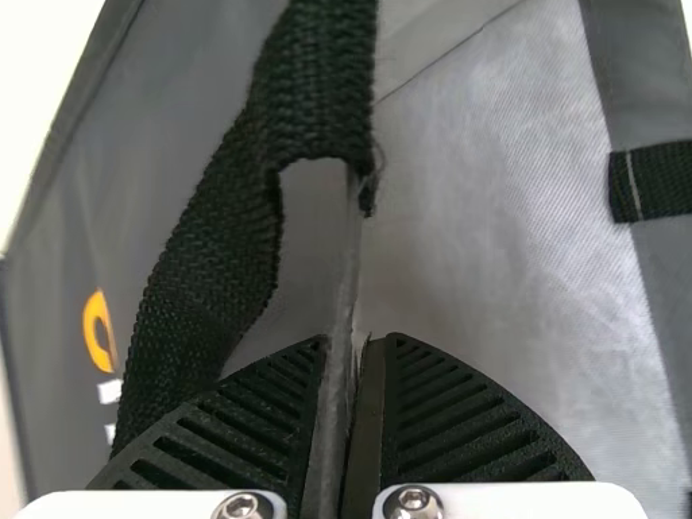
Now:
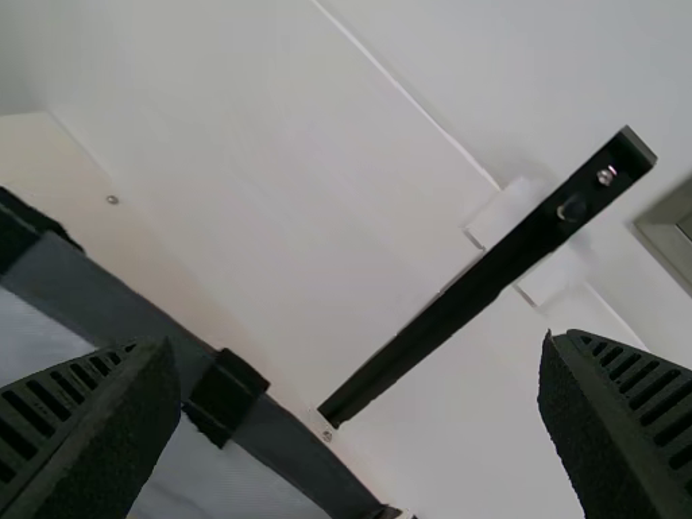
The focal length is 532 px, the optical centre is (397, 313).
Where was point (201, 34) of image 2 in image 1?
out of view
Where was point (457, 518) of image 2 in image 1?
out of view
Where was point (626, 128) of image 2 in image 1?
out of view
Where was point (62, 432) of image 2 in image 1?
on the gripper
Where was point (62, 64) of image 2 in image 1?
out of view
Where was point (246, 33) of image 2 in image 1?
out of view
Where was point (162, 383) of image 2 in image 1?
on the gripper
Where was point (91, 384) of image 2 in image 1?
on the gripper
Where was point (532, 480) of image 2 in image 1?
out of view
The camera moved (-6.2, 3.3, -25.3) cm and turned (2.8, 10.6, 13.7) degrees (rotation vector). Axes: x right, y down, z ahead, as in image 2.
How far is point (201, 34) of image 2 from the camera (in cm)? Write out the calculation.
In image 1: out of view, so can't triangulate
Estimated depth ~ 56.8 cm
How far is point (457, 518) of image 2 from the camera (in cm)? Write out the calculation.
In image 1: out of view, so can't triangulate
Estimated depth ~ 68.3 cm
